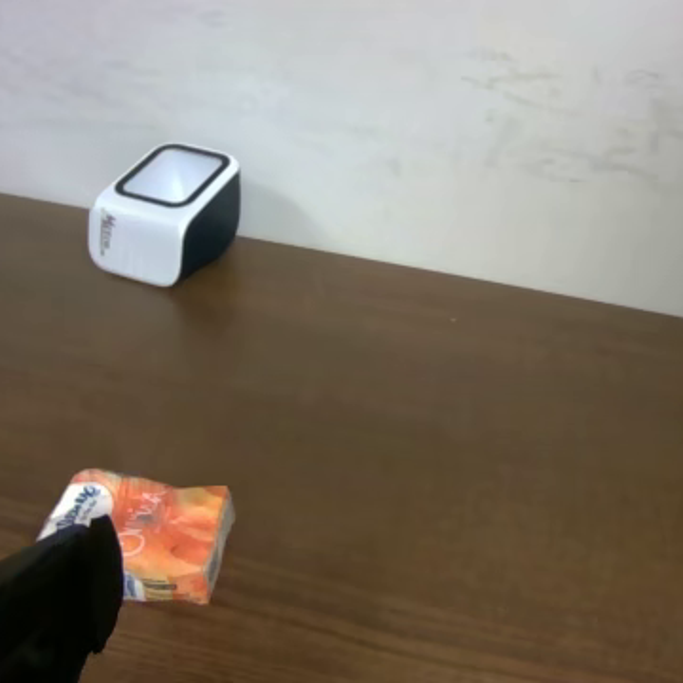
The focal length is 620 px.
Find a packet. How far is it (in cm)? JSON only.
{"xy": [173, 522], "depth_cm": 27.4}
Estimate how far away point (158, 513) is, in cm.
27.7
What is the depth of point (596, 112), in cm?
54.2
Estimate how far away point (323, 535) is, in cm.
31.4
